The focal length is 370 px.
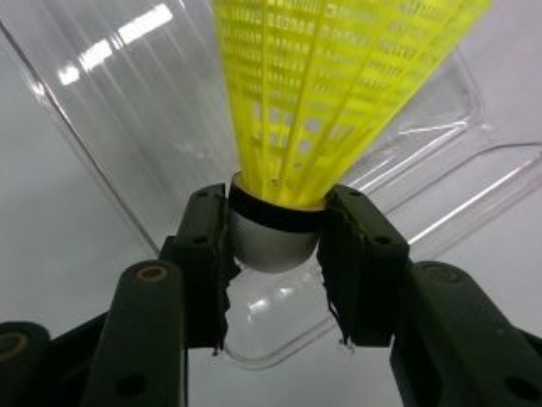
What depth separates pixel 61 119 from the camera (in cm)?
15.0

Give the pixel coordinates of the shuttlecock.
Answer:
[305,102]

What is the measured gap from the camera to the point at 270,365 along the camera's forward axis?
182 mm

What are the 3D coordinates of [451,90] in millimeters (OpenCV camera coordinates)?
(86, -54, 184)

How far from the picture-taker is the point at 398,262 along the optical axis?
0.247ft

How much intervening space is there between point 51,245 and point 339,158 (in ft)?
0.453

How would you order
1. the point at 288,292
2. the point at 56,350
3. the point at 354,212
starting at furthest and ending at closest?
the point at 288,292 > the point at 354,212 > the point at 56,350

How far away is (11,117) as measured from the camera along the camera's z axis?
0.480 feet

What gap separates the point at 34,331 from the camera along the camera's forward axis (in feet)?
0.185

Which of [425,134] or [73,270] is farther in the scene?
[425,134]

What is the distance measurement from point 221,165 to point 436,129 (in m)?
0.106

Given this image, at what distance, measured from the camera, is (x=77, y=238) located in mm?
158

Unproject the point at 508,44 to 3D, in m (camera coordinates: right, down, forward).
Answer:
(0.115, -0.077, 0.187)

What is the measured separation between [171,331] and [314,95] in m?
0.050

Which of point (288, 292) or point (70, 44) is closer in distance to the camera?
point (70, 44)

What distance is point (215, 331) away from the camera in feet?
0.252

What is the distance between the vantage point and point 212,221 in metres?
0.084
